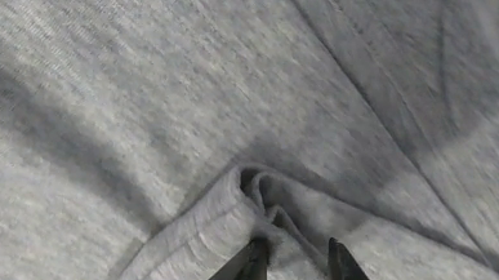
Follow the gripper's pointing line: does it get within 3 centimeters of the grey fabric at (146, 78)? Write 1 for yes and 0 for no.
0
With 6 centimeters more along my pointing direction, would I still be short of the grey fabric at (146, 78)? Write 1 for yes and 0 for no.
0
